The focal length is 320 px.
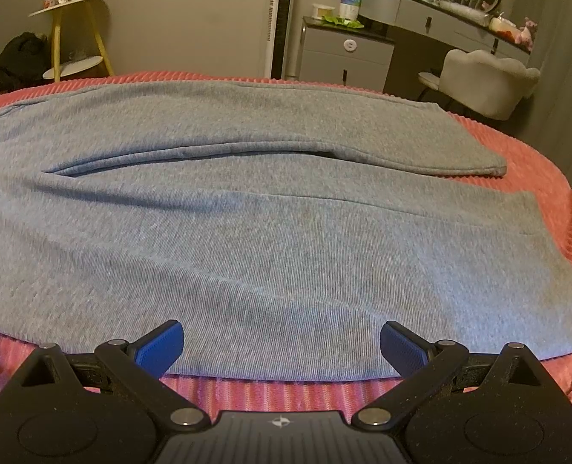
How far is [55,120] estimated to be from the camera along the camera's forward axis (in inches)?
14.01

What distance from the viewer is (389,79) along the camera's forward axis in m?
1.540

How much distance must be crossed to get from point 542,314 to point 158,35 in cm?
237.9

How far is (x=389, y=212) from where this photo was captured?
0.969ft

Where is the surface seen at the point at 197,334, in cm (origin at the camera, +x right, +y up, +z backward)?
(-5.7, -6.6, -19.4)

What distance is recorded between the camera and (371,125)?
0.416 meters

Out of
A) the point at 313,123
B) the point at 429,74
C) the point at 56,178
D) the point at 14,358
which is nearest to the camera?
the point at 14,358

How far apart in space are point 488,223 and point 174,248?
32.6 cm

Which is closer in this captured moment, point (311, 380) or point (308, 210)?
point (311, 380)

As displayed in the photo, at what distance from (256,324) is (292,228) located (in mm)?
92

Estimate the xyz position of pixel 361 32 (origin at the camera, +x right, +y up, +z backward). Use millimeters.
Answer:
(385, 1020, -1364)

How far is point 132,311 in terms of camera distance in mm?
197

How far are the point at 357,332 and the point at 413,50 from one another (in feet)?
5.642

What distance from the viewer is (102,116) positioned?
1.195 ft

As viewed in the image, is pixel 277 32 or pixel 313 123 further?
pixel 277 32

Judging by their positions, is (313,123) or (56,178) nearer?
(56,178)

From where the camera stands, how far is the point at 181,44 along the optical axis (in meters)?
1.821

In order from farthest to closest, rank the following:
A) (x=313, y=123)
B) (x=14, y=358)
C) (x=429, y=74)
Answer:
1. (x=429, y=74)
2. (x=313, y=123)
3. (x=14, y=358)

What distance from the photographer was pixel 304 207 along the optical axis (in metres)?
0.281

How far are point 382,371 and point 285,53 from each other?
6.062 ft

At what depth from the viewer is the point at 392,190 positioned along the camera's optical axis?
32.1 cm

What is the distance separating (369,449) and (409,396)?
1.9 centimetres

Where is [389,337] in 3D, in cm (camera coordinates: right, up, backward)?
(4.3, -4.3, -12.2)
